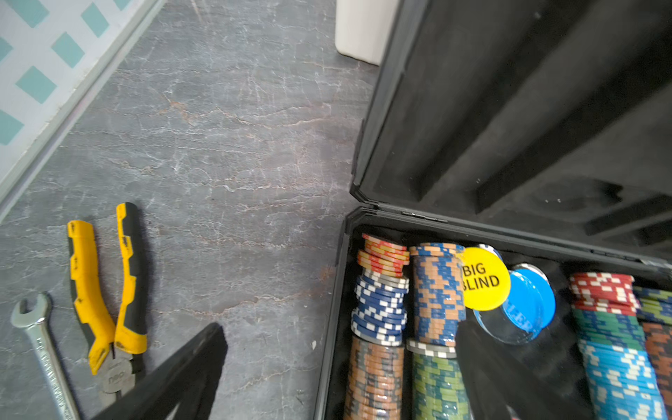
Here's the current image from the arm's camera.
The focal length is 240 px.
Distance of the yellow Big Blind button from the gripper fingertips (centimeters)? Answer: It measures 16.6 cm.
